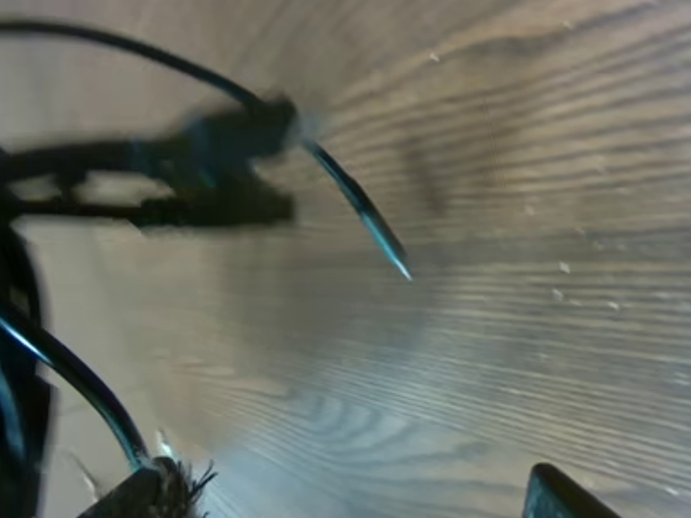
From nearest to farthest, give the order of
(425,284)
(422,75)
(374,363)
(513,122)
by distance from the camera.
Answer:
(513,122)
(422,75)
(425,284)
(374,363)

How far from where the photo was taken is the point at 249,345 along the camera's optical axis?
439 millimetres

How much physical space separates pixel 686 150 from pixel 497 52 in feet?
0.223

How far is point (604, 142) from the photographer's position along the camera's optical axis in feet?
0.549

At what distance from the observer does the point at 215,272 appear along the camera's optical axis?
1.487 feet

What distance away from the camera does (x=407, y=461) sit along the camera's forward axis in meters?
0.307

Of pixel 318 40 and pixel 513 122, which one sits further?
pixel 318 40

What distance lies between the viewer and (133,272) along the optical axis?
654 millimetres

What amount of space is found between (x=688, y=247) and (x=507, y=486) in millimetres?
139

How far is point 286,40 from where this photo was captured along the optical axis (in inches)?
11.14

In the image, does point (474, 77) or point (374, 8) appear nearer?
point (474, 77)

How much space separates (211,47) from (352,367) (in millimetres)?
205

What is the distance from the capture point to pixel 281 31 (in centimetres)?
28.5

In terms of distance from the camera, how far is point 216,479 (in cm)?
63.8

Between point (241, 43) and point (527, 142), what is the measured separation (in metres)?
0.190

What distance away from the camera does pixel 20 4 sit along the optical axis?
707 millimetres

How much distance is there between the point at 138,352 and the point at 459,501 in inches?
23.04

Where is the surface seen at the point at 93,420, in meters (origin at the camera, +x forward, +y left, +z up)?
(0.771, 0.334, -0.215)

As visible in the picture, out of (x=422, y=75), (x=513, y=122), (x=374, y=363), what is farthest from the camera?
(x=374, y=363)

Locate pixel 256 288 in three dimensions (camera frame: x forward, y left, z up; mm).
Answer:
(399, 61, -20)

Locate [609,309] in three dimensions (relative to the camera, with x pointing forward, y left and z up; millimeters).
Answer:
(182, -85, -16)

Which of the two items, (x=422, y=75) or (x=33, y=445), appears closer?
(x=33, y=445)

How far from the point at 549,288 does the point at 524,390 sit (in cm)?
4.8
